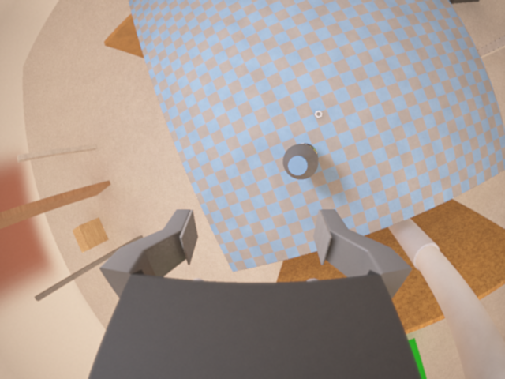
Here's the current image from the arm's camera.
Prompt: The bottle at (300, 162): left or right of the hand?
Response: right

Prompt: How far is the bottle at (300, 162) beyond where the jaws currently end, along the gripper axis (meters)?
Response: 0.22 m

